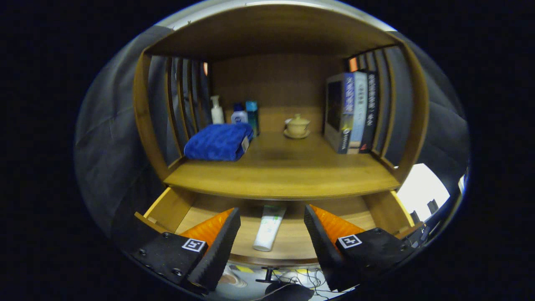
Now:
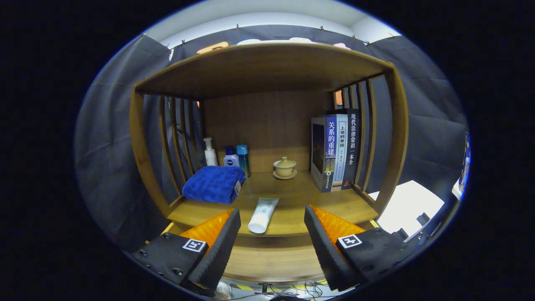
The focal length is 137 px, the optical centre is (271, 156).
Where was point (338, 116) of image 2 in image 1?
[356, 73]
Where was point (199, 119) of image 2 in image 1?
[207, 79]
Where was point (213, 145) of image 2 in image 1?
[220, 103]
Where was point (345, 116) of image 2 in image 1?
[363, 74]
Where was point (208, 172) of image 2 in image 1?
[213, 129]
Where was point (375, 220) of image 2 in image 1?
[396, 191]
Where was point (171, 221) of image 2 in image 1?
[168, 186]
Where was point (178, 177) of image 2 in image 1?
[181, 137]
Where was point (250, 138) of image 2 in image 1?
[260, 96]
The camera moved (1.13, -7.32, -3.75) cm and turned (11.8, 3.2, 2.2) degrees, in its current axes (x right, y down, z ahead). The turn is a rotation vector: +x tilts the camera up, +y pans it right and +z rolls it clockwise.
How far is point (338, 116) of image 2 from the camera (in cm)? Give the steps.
Match in image 1: (356, 73)
Lens distortion: too large to triangulate
Depth: about 34.2 cm
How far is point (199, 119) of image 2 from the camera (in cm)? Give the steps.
Match in image 1: (207, 79)
Lens distortion: too large to triangulate
Depth: about 53.9 cm
